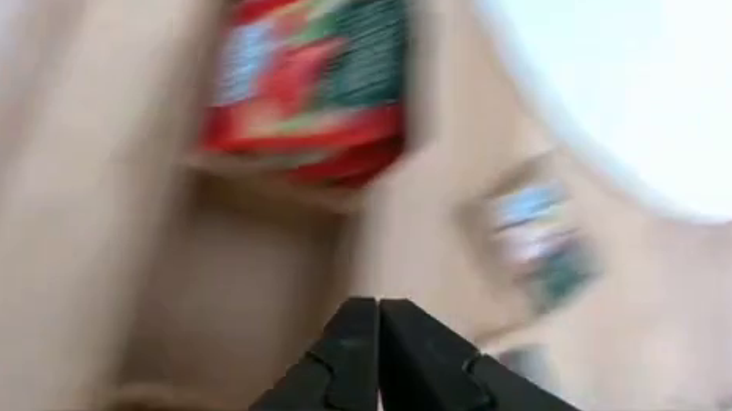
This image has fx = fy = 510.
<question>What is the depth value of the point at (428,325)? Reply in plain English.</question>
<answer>The point at (428,325) has a depth from the camera of 8.7 cm.</answer>
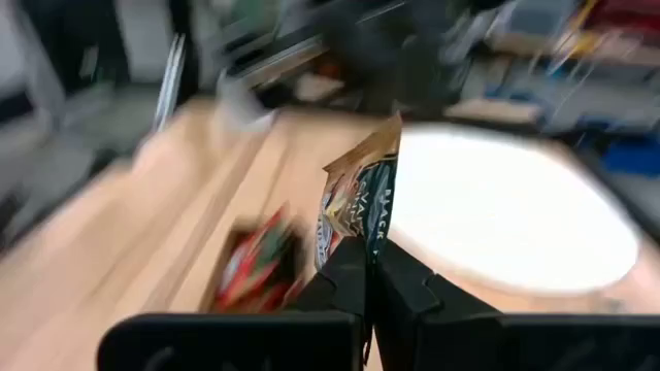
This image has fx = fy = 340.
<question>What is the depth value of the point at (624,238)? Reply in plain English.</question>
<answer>The point at (624,238) has a depth from the camera of 41.8 cm.</answer>
